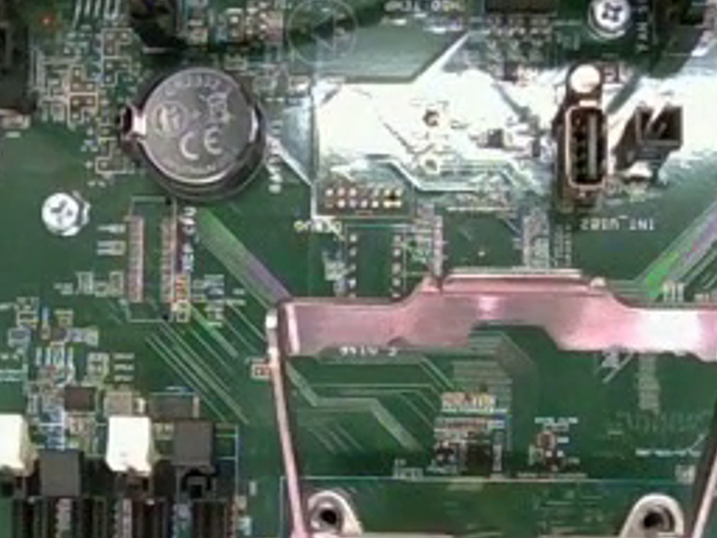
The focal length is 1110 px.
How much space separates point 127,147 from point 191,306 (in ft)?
0.095

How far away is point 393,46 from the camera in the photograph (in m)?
0.200

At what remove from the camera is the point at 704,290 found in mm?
188

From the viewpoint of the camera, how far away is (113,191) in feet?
0.653

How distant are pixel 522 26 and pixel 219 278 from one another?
69mm

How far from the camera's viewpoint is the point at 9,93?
19.8 centimetres

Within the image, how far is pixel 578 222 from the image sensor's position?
0.192 metres

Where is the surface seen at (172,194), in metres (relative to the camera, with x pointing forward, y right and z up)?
(0.197, -0.032, 0.012)

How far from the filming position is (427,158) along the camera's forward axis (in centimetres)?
19.6

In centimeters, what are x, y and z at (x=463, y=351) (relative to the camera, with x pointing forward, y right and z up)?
(18.9, 1.8, -1.4)

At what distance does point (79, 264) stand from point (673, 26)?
0.357 feet

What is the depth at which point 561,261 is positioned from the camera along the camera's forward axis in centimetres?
18.7

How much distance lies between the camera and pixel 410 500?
0.609 ft

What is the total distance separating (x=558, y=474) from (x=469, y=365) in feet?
0.079

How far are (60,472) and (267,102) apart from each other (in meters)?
0.073

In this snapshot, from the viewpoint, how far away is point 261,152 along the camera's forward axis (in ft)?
0.644

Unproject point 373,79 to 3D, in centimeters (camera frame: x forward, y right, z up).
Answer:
(19.9, 0.3, 3.3)

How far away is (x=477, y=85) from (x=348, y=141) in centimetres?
2.4
